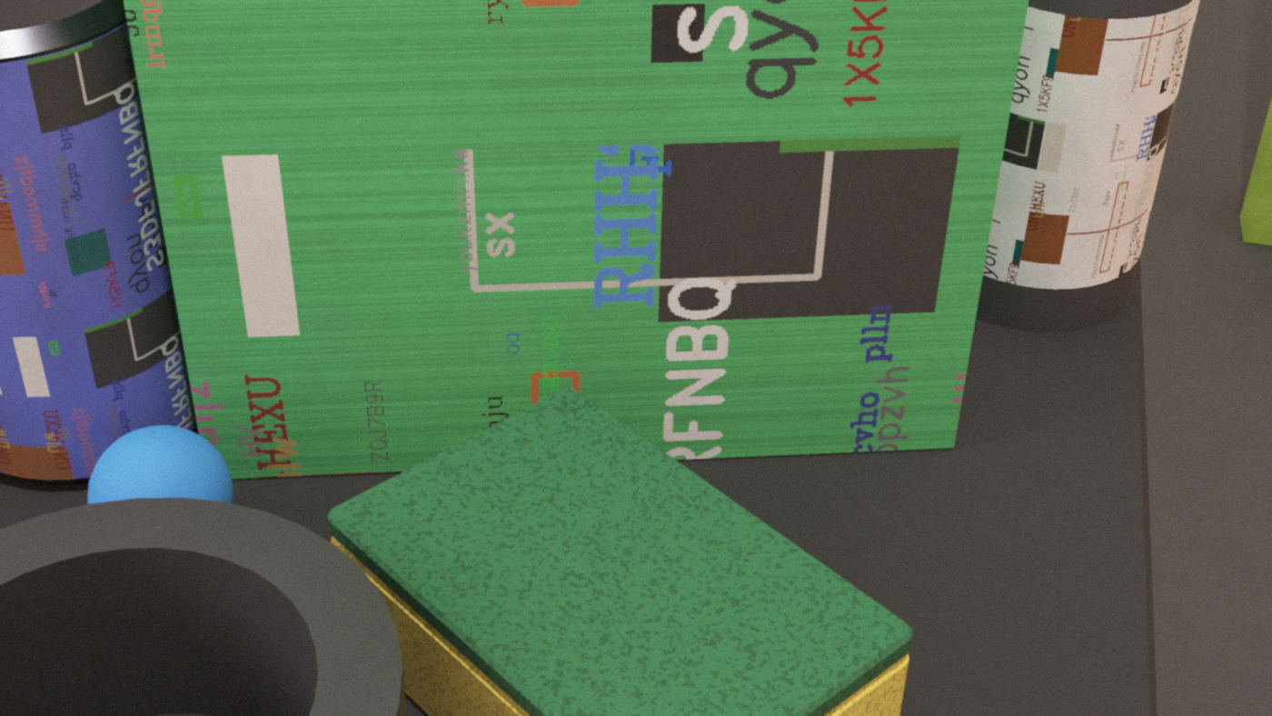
The real-world distance between point (1093, 462) and point (958, 77) is approximately 4.6 inches.
The camera is separated from point (958, 77) by 14.6 inches.
Of point (312, 671) and point (1093, 462), the camera is closer to point (312, 671).
From the viewpoint, point (1128, 182) is farther than point (827, 14) by approximately 3.8 inches.
The camera sees point (317, 120) at a depth of 14.3 inches.
The distance between the lens and point (585, 497) is 14.3 inches.
